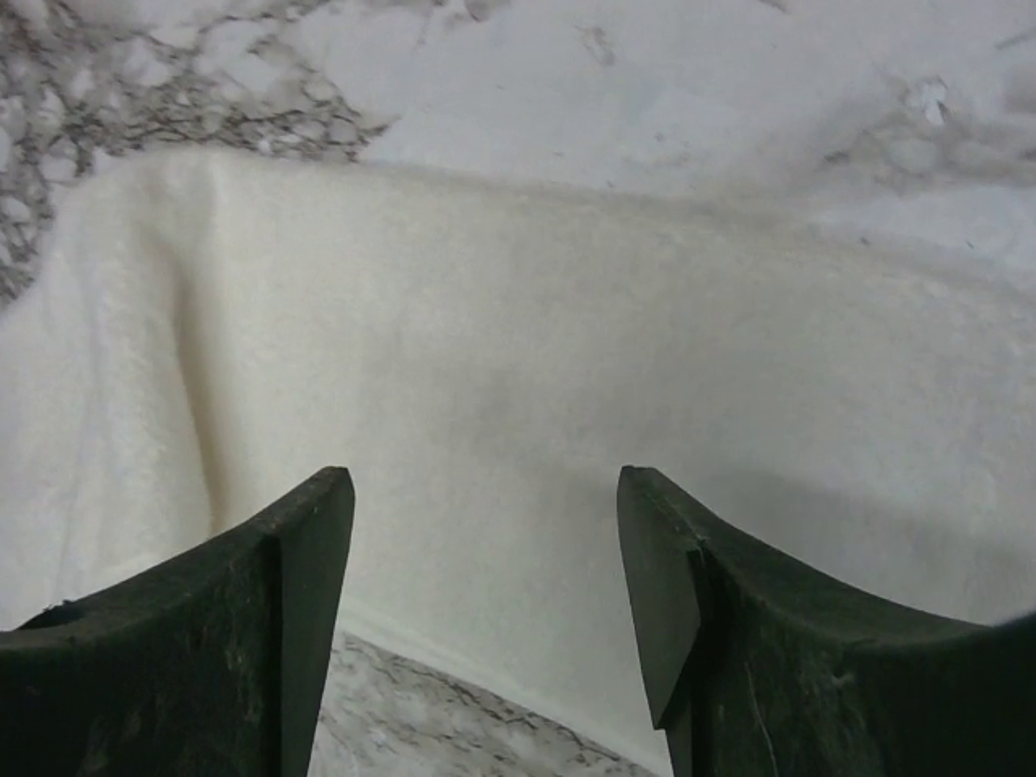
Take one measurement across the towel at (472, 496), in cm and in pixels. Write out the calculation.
Real span ~ 15.9 cm
Opposite edges: (439, 669), (531, 189)
Span in the image = sqrt((531 - 439)**2 + (669 - 189)**2) = 489 px
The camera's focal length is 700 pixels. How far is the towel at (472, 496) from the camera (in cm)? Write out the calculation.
Distance = focal length * real span / span in the image = 700 * 15.9 / 489 = 22.8 cm
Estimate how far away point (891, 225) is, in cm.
16.8
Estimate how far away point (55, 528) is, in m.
0.329
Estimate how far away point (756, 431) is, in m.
0.186
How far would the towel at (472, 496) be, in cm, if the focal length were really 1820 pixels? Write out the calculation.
Distance = focal length * real span / span in the image = 1820 * 15.9 / 489 = 59.2 cm
